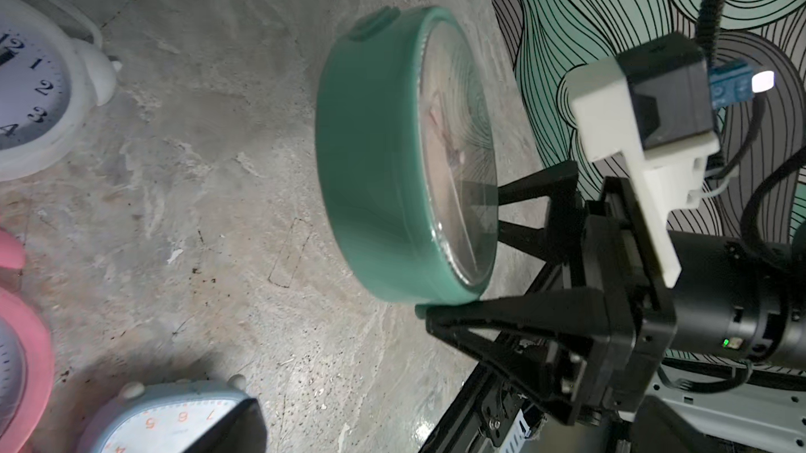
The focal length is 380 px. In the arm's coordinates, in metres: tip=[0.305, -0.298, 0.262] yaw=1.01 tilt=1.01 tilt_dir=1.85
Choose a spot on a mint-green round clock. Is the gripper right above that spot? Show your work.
Mint-green round clock: pixel (406, 152)
Spot straight below the gripper: (183, 328)
Error right in the picture: about 0.002 m
Error up in the picture: about 0.068 m
Picture right, in the arm's axes = (cos(yaw), sin(yaw)) = (cos(1.01), sin(1.01)) = (0.532, 0.847)
Picture up, in the arm's axes = (-sin(yaw), cos(yaw)) = (-0.847, 0.532)
Move = error right * picture right + error up * picture up = 0.002 * (0.532, 0.847) + 0.068 * (-0.847, 0.532) = (-0.057, 0.038) m
Goal = tip + move = (0.305, -0.298) + (-0.057, 0.038) = (0.248, -0.260) m
Distance to move = sqrt((-0.057)^2 + 0.038^2) = 0.069 m
Lined up (within 0.02 m)? 0.069 >= 0.02, so no
